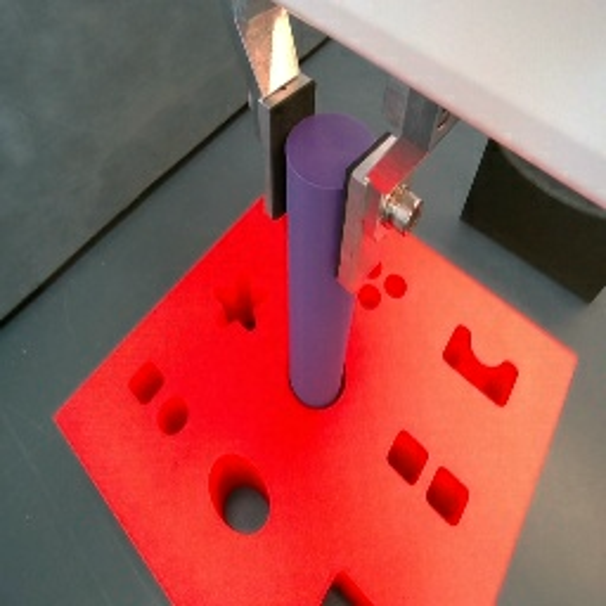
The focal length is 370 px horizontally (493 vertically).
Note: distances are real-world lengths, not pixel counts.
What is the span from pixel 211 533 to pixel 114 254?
0.762 feet

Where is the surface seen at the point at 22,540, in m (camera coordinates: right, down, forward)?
(-0.173, 0.112, 0.233)

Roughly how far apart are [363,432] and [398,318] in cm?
6.4

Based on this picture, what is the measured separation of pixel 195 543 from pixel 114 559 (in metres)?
0.079

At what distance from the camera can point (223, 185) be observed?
0.377 metres

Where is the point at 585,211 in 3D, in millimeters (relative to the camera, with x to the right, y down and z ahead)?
(216, -52, 273)

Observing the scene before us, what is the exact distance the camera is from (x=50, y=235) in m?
0.326

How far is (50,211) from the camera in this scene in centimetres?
32.5

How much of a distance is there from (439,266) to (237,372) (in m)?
0.149

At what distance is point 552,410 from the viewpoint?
213 mm

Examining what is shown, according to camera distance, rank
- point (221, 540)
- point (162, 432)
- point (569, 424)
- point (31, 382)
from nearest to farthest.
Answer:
point (221, 540) < point (162, 432) < point (569, 424) < point (31, 382)

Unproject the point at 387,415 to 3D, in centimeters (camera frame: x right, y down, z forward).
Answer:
(5.2, 4.7, 21.3)

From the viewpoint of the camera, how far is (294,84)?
13.4 cm

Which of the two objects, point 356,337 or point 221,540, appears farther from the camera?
point 356,337

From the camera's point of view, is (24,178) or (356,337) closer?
(356,337)

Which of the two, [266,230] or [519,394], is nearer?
[519,394]

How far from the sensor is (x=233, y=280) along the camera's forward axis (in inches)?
10.19

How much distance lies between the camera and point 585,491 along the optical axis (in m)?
0.239

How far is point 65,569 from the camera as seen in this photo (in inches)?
8.86

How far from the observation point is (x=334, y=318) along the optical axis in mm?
170

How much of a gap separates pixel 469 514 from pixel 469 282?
116 mm

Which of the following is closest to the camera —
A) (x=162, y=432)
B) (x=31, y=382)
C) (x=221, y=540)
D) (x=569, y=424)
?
(x=221, y=540)

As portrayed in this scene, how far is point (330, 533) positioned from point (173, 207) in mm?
277
